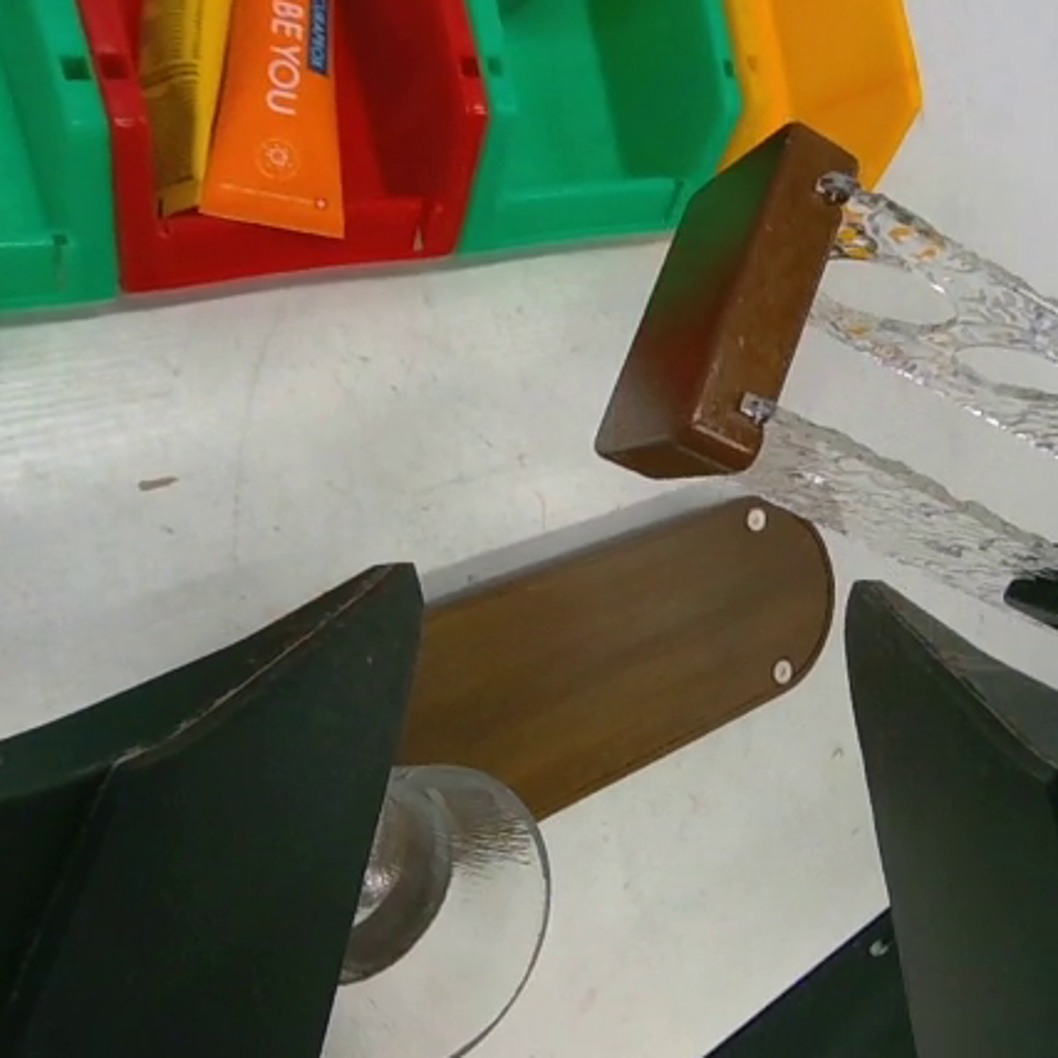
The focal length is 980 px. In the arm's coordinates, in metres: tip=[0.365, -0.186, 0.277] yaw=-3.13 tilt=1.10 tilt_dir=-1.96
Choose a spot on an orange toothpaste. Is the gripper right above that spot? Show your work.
Orange toothpaste: at (286, 45)
Spot straight below the gripper: (225, 570)
Offset right in the image ~ 0.000 m
Offset up in the image ~ 0.179 m
Image right, in the arm's axes = (cos(yaw), sin(yaw)) = (cos(-3.13), sin(-3.13)) = (-1.000, -0.012)
Image up, in the arm's axes = (-sin(yaw), cos(yaw)) = (0.012, -1.000)
Move = offset right * image right + offset up * image up = 0.000 * (-1.000, -0.012) + 0.179 * (0.012, -1.000) = (0.002, -0.179) m
Target = tip + move = (0.365, -0.186) + (0.002, -0.179) = (0.367, -0.365) m
Length of the move = sqrt(0.002**2 + (-0.179)**2) = 0.179 m
Lined up (within 0.02 m)? 0.179 >= 0.02, so no
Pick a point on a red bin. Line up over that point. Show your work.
Red bin: at (415, 112)
Spot straight below the gripper: (225, 570)
Offset right in the image ~ 0.047 m
Offset up in the image ~ 0.168 m
Image right, in the arm's axes = (cos(yaw), sin(yaw)) = (cos(-3.13), sin(-3.13)) = (-1.000, -0.012)
Image up, in the arm's axes = (-sin(yaw), cos(yaw)) = (0.012, -1.000)
Move = offset right * image right + offset up * image up = 0.047 * (-1.000, -0.012) + 0.168 * (0.012, -1.000) = (-0.045, -0.169) m
Target = tip + move = (0.365, -0.186) + (-0.045, -0.169) = (0.320, -0.355) m
Length of the move = sqrt((-0.045)**2 + (-0.169)**2) = 0.175 m
Already lined up (within 0.02 m)? 0.175 >= 0.02, so no
